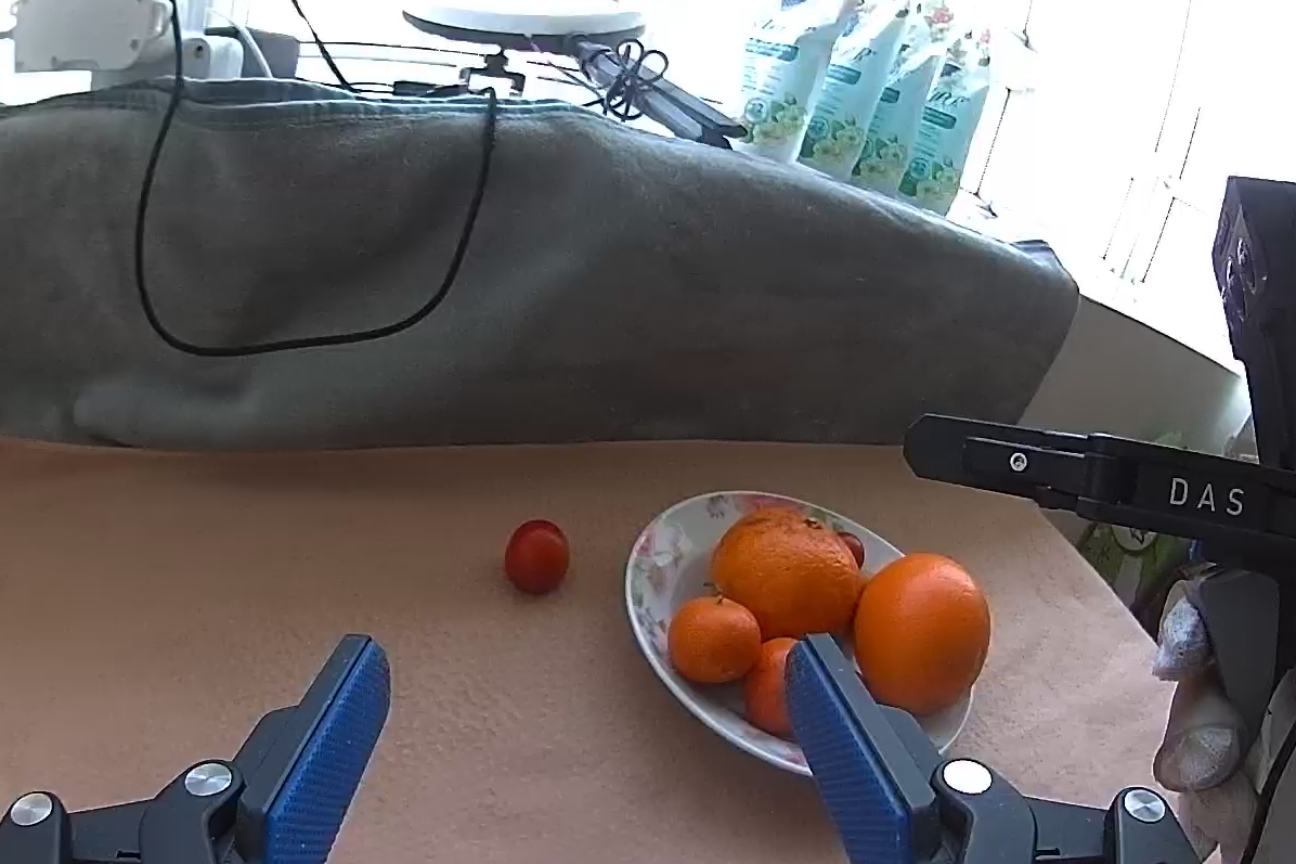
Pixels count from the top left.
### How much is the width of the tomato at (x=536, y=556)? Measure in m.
0.030 m

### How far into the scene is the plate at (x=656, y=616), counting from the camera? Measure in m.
0.281 m

